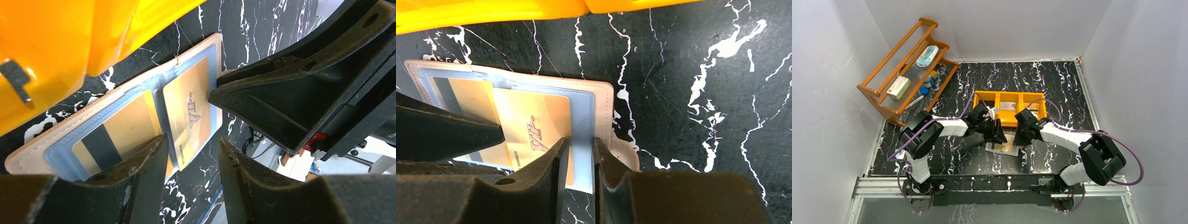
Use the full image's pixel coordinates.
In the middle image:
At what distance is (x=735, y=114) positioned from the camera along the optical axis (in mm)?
116

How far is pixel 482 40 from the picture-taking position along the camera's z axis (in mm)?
137

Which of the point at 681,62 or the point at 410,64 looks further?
the point at 410,64

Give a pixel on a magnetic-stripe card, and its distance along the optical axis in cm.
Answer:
(470, 97), 15.9 cm

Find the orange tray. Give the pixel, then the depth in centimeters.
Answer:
(502, 8), 8.5 centimeters

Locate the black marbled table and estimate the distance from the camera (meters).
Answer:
(687, 95), 0.118 meters

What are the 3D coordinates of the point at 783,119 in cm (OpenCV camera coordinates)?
(9.7, 0.4, 11.1)

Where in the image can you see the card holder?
(603, 102)

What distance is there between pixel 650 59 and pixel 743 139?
0.07 metres

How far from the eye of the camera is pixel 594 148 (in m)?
0.12

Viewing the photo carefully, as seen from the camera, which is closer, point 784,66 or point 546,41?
point 784,66

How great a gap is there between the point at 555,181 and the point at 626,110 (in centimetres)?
6.0

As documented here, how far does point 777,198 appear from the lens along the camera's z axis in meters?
0.14

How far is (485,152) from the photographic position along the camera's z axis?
0.19 meters

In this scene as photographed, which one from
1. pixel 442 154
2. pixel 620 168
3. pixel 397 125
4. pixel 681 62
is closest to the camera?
pixel 620 168

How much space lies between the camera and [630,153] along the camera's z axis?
0.493 feet

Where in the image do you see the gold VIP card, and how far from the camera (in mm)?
(532, 129), 156 mm

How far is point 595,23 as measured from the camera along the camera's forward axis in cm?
11.2

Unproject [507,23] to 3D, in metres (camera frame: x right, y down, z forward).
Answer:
(-0.051, -0.052, 0.126)

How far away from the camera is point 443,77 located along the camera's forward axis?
0.515ft

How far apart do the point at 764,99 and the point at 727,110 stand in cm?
1.7
